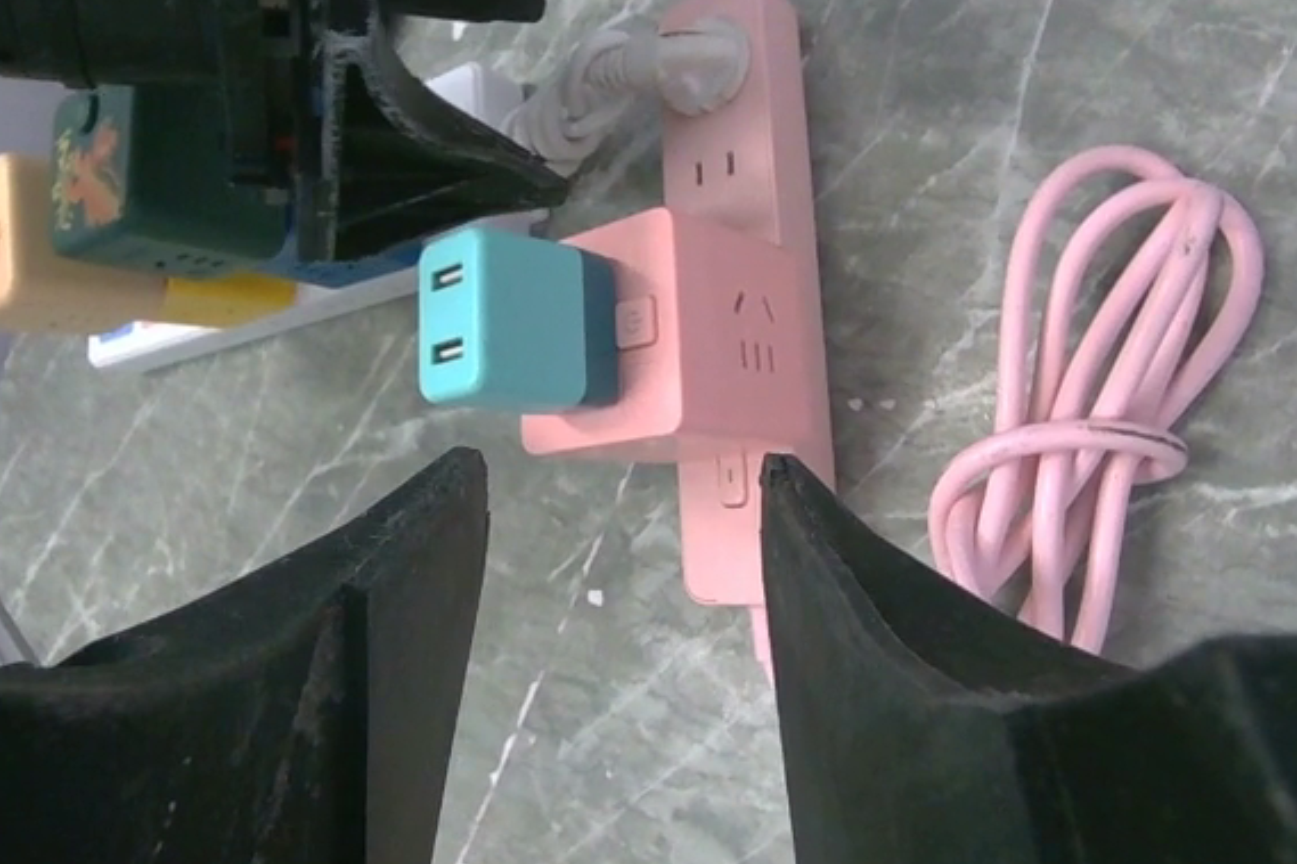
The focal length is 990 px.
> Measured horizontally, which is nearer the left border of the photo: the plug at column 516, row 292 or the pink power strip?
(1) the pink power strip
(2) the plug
2
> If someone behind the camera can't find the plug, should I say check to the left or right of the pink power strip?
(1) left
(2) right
1
